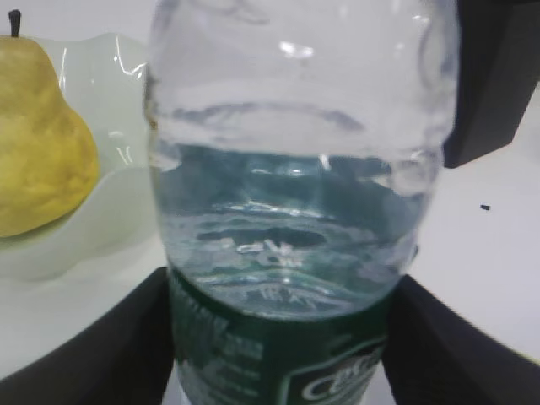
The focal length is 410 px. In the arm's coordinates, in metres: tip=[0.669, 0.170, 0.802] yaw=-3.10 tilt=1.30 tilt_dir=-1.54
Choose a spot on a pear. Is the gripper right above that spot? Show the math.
Pear: pixel (49, 166)
Where the gripper would land: (270, 367)
Gap right in the picture ≈ -0.098 m
Gap up in the picture ≈ 0.072 m
Picture right, in the arm's axes = (cos(yaw), sin(yaw)) = (cos(-3.10), sin(-3.10)) = (-0.999, -0.042)
Picture up, in the arm's axes = (-sin(yaw), cos(yaw)) = (0.042, -0.999)
Move = gap right * picture right + gap up * picture up = -0.098 * (-0.999, -0.042) + 0.072 * (0.042, -0.999) = (0.101, -0.068) m
Target = tip + move = (0.669, 0.170) + (0.101, -0.068) = (0.770, 0.102) m
Length of the move = sqrt(0.101^2 + (-0.068)^2) = 0.122 m
Lined up (within 0.02 m)? 0.122 >= 0.02, so no
